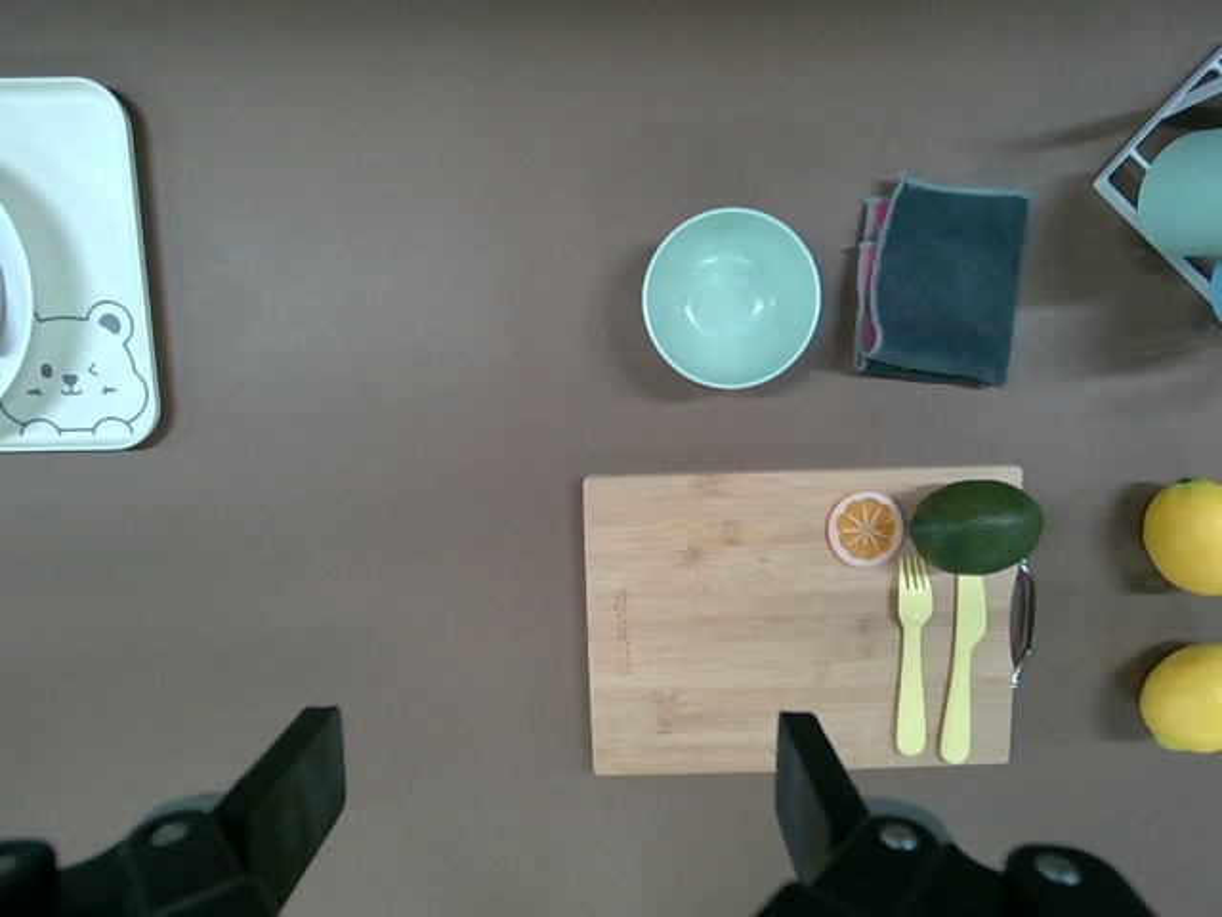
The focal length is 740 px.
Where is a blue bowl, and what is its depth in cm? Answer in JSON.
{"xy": [732, 277], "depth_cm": 53.3}
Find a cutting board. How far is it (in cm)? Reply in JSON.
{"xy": [728, 616], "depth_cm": 56.6}
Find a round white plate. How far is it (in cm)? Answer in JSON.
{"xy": [14, 268], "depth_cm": 53.9}
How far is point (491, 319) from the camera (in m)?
0.555
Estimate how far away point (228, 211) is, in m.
0.548
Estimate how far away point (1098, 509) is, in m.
0.566
